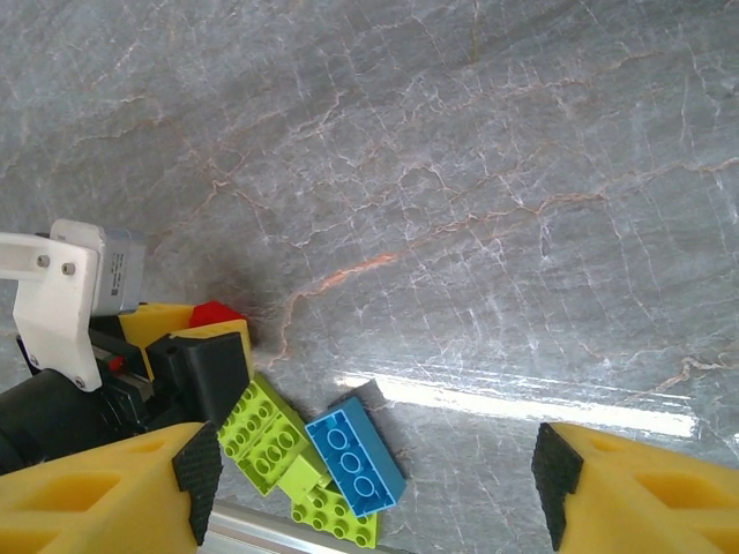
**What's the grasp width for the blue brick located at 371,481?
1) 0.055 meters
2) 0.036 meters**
2)

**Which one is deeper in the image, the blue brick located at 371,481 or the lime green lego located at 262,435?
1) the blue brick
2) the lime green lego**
2)

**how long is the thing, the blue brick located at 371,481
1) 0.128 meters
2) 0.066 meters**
2)

